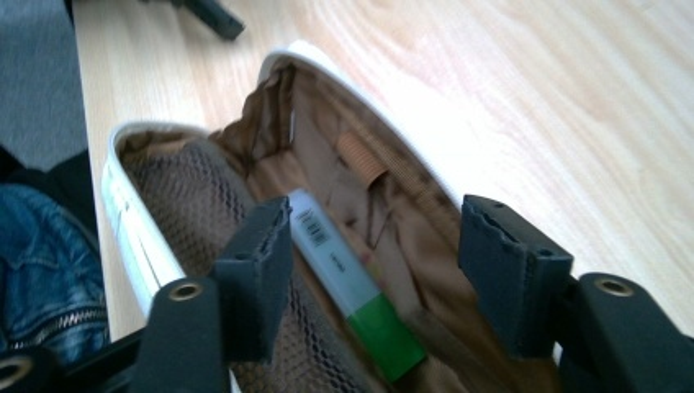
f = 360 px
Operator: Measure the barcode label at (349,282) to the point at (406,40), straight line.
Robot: Around 20.5 centimeters
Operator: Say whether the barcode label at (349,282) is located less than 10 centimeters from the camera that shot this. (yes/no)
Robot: No
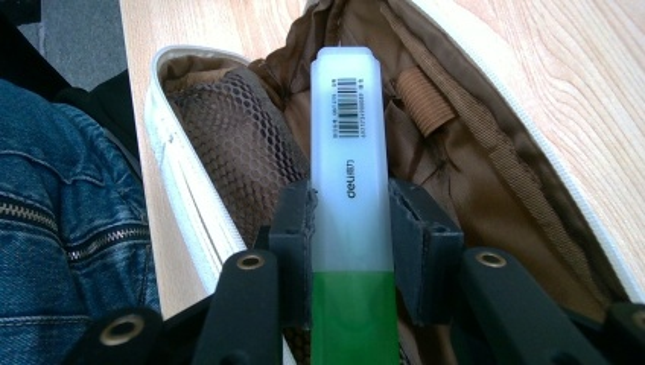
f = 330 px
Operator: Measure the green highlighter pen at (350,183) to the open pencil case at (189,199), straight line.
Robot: Around 5.7 centimeters
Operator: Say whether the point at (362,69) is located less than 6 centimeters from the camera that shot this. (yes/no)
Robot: No
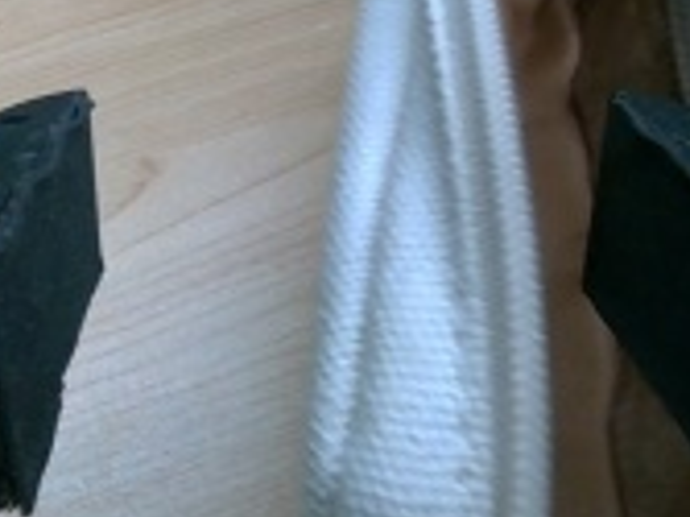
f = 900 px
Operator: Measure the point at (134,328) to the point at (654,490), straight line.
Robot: Around 10.0 centimeters
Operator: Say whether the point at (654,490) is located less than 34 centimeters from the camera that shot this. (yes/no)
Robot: Yes
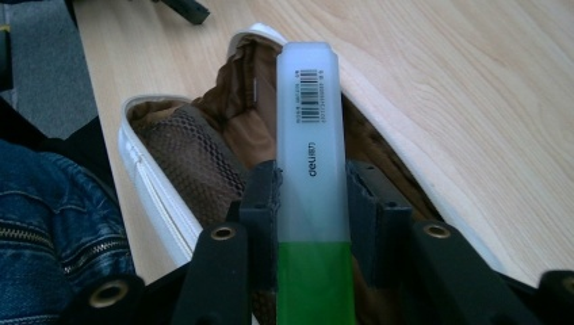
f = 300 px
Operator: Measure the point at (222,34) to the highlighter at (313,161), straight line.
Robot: Around 24.9 centimeters
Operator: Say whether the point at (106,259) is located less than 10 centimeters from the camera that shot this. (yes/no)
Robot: No
